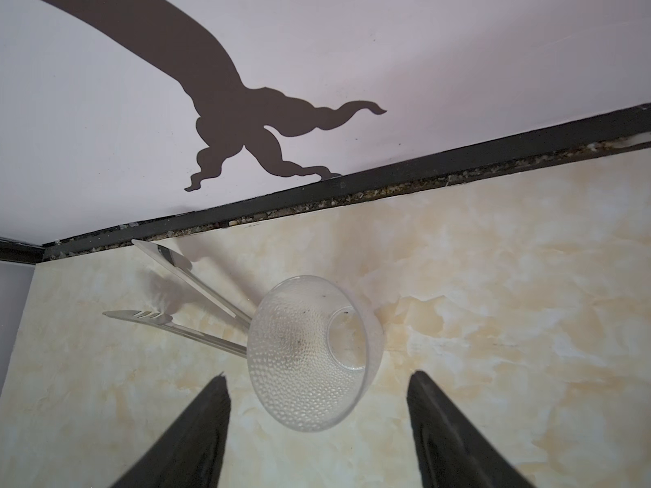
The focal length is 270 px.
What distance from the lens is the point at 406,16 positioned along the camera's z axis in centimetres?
16.1

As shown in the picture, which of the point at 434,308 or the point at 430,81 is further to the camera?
the point at 434,308

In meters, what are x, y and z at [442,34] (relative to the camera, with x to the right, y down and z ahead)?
(0.074, -0.123, 0.170)

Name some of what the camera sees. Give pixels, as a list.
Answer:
- frosted tumbler [302,351]

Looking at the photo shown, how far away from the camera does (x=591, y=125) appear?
0.217 m

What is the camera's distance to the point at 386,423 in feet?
0.726

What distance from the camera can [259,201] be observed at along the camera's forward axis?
33.9 cm

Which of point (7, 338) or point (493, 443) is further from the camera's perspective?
point (7, 338)

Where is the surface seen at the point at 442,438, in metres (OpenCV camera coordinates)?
(0.032, 0.050, 0.078)

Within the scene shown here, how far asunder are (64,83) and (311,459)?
1.115 ft

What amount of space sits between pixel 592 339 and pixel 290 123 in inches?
10.46

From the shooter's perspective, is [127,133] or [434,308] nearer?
[434,308]

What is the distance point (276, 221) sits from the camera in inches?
11.98

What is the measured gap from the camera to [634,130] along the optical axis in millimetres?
206

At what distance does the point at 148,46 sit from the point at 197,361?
10.98 inches

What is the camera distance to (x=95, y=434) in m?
0.343

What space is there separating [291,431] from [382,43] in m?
0.296

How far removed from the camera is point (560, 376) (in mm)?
188
